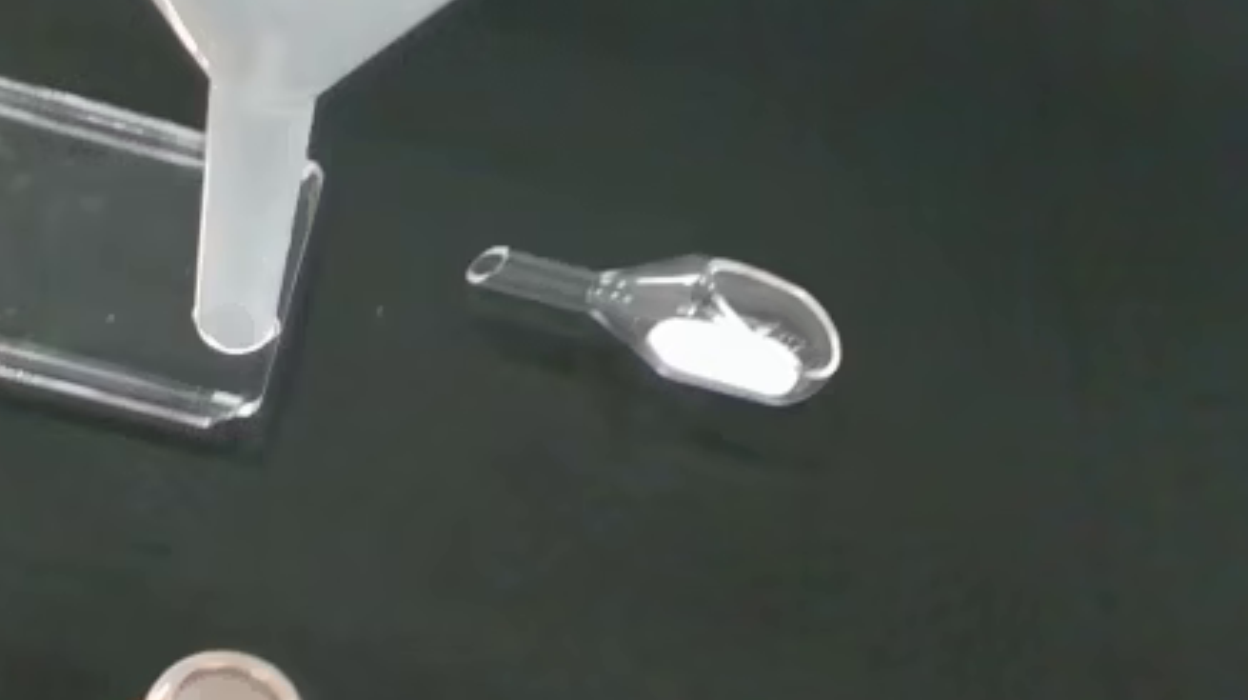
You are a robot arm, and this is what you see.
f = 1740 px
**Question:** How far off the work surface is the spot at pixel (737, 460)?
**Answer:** It's 0.0 in up.

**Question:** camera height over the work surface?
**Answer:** It's 13.7 in up.

